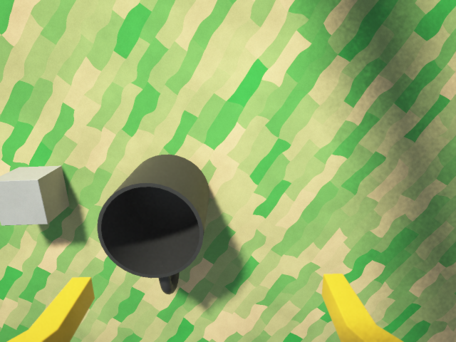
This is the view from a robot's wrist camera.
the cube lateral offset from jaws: left by 16.3 centimeters
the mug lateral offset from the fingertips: left by 6.5 centimeters
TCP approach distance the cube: 15.2 centimeters
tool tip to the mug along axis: 19.0 centimeters
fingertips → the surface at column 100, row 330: 31.8 centimeters
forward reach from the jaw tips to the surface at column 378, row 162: 19.3 centimeters
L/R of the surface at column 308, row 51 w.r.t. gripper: right
